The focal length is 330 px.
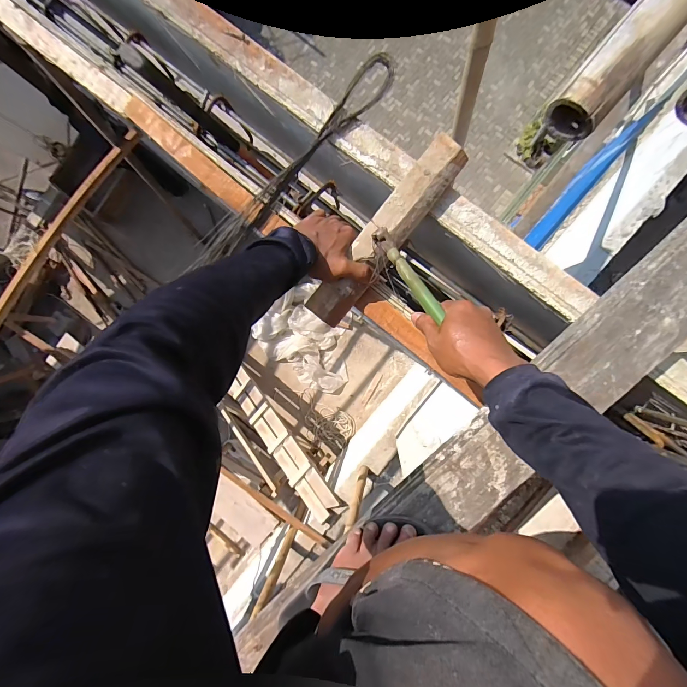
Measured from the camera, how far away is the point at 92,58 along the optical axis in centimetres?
52.9

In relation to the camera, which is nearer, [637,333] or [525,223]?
[637,333]

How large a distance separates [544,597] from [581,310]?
441 mm

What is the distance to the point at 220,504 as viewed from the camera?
2522 mm

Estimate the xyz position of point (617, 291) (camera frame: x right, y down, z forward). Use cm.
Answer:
(36.0, -6.9, 43.7)

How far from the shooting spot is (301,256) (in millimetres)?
413

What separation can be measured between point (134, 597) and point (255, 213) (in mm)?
479

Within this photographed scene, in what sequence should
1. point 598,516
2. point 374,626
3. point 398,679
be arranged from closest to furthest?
point 398,679
point 374,626
point 598,516

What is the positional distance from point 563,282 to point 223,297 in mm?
457

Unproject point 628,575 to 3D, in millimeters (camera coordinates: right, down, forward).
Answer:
(186, 152, 217)

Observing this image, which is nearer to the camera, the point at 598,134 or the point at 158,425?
the point at 158,425

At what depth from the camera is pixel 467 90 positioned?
1194 mm

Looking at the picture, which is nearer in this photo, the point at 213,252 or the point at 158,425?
the point at 158,425

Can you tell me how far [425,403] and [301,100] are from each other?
1963mm

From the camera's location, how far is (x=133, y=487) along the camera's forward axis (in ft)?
0.53

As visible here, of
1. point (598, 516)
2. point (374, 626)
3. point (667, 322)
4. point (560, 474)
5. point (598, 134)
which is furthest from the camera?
point (598, 134)

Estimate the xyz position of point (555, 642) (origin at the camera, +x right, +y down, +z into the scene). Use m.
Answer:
(0.078, 0.110, 0.122)

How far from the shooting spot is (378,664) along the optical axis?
0.15 meters

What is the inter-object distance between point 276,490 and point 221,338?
8.520 ft

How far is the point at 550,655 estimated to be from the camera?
12.0 cm

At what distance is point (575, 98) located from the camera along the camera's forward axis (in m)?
0.50

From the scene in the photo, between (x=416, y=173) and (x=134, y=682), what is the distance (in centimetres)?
51.3

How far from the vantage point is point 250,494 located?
246.9 cm
